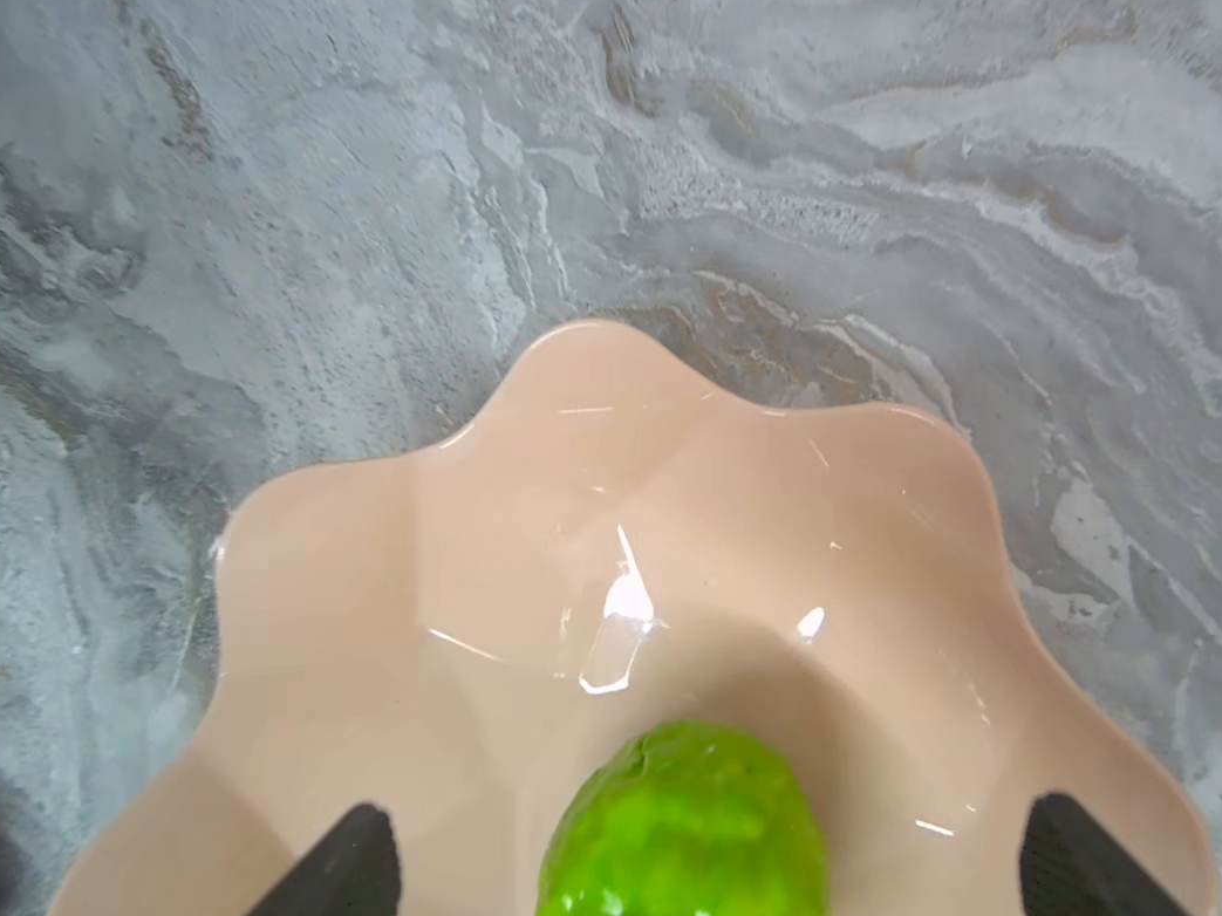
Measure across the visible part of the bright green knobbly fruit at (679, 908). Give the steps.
Real size: about 6.4 cm
Endpoints: (538, 908), (827, 908)
Size in pixels = 827 - 538 = 289 px
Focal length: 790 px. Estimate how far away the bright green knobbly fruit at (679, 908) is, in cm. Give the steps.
Distance from the camera = focal length * real size / size in pixels = 790 * 6.4 / 289 = 17.5 cm
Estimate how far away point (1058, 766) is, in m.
0.183
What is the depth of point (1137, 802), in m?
0.169
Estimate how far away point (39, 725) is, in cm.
26.2
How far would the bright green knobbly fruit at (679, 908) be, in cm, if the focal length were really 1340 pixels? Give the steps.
Distance from the camera = focal length * real size / size in pixels = 1340 * 6.4 / 289 = 29.7 cm
